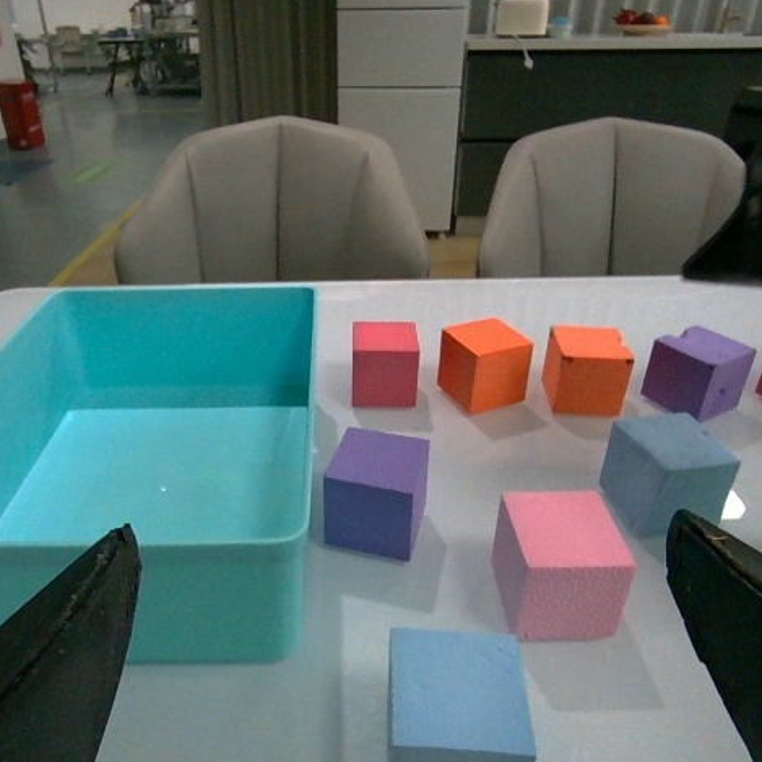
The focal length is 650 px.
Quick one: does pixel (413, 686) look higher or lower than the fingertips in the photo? Lower.
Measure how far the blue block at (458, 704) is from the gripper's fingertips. 218 millimetres.
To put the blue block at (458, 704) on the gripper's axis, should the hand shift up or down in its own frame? Down.
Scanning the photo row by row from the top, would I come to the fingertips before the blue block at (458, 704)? Yes.
